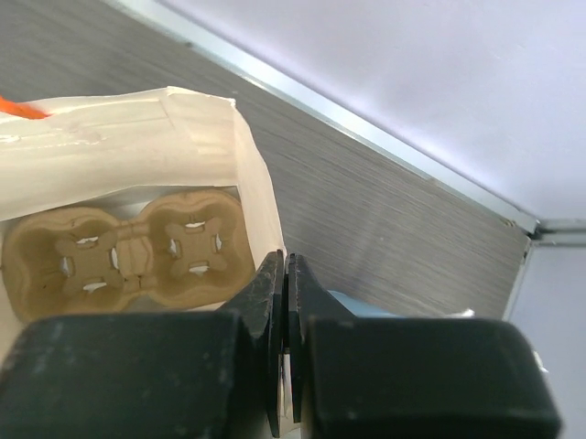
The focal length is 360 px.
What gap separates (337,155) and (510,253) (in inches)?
11.03

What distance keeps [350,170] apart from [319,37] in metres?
0.15

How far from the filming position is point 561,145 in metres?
0.35

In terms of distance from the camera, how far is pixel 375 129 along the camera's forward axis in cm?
45.6

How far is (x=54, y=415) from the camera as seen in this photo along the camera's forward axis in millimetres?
29

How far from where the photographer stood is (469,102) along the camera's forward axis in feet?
1.16

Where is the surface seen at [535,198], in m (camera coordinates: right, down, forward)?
(0.320, -0.028, 0.472)

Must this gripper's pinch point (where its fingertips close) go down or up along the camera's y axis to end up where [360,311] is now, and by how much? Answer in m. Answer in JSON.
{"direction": "down", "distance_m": 0.085}

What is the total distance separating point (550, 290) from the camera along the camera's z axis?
1.598ft

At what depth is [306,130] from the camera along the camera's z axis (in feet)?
1.40

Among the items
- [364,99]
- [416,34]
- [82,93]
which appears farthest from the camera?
[364,99]

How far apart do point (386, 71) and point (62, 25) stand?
0.34 meters

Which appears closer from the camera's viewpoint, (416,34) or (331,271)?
(416,34)

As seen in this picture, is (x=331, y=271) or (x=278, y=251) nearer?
(x=278, y=251)

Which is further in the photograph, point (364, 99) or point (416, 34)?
point (364, 99)

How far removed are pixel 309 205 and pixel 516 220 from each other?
317mm

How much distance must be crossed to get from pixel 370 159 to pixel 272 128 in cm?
12.7

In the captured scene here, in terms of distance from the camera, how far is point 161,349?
3.2 cm

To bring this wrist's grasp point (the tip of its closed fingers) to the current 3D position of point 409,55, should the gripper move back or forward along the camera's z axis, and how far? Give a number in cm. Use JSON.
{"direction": "forward", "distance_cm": 17.8}

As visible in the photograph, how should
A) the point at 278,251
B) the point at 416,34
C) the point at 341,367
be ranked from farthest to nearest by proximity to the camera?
the point at 416,34 > the point at 278,251 > the point at 341,367

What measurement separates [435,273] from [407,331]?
460mm

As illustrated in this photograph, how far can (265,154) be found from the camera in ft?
1.35

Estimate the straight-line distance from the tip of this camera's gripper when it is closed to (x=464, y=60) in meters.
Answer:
0.27

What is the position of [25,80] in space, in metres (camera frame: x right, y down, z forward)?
(-0.270, -0.138, 0.355)

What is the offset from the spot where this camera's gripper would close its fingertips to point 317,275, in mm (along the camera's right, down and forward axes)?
(29, 48, 269)

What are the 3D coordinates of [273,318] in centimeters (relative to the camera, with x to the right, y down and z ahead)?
(-0.5, 2.2, 8.1)

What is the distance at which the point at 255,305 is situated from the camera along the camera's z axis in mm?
88
